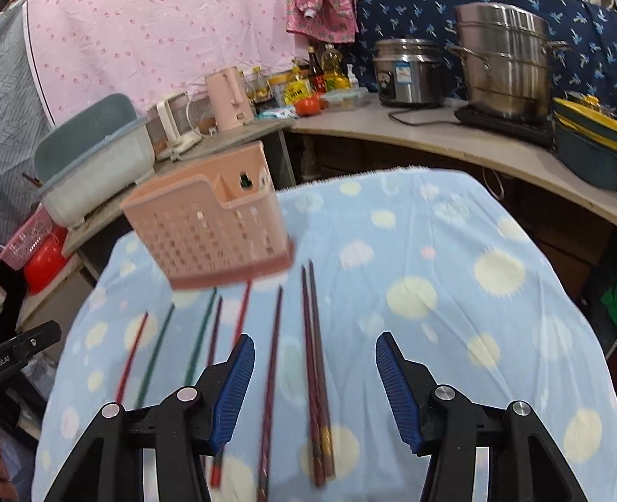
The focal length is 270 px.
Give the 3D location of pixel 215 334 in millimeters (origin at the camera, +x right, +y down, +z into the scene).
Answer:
(-104, 91, 282)

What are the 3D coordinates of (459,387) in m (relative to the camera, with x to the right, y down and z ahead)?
(0.122, 0.108, 0.177)

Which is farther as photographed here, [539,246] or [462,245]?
[539,246]

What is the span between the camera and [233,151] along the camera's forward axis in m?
0.302

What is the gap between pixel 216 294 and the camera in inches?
13.11

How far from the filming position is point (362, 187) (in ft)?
1.423

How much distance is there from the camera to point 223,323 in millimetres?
293

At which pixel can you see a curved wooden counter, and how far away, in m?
[423,129], 0.614 m

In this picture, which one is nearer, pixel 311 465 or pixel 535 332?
pixel 311 465

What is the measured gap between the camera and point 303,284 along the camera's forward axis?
1.027 ft

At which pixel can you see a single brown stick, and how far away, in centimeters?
(269, 399), 21.2 centimeters

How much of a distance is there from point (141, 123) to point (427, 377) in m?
0.886

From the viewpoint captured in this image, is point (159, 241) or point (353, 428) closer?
point (353, 428)

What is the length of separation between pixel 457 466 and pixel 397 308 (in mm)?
221

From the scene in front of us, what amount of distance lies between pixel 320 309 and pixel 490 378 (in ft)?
0.589

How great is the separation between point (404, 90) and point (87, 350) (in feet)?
3.500

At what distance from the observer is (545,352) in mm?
166

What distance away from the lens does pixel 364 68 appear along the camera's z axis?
1.164m

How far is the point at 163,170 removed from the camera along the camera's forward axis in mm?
741
